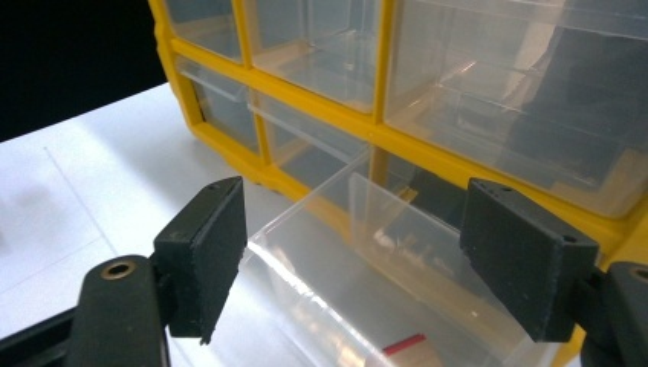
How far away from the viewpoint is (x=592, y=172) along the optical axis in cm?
12.9

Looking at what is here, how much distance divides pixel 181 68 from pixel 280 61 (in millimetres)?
150

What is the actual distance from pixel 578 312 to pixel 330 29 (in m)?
0.17

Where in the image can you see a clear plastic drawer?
[382, 268]

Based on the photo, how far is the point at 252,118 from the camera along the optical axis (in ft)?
0.97

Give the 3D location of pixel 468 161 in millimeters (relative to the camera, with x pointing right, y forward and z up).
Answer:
(71, 162, 11)

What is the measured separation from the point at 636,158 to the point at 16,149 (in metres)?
0.55

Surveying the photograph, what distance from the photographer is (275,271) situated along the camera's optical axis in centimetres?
14.2

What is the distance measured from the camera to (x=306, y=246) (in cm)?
18.9

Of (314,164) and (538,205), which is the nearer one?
(538,205)

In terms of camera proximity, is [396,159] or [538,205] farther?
[396,159]

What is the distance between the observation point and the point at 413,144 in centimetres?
17.6

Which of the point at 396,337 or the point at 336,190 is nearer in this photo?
the point at 336,190

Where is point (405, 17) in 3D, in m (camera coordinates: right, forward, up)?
(0.038, 0.152, 0.076)

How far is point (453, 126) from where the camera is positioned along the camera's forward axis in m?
0.16

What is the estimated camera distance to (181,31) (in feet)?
0.99

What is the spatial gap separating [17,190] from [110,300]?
395 millimetres

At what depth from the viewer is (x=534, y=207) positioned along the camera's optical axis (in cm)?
8.4
